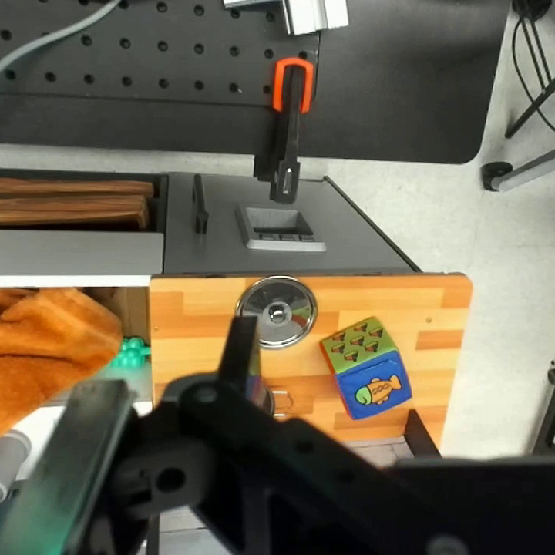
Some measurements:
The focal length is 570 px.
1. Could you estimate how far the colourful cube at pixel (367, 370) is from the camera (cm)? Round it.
~63 centimeters
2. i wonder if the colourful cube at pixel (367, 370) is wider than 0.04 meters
Yep
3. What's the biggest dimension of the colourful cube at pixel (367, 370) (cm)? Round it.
~11 centimeters
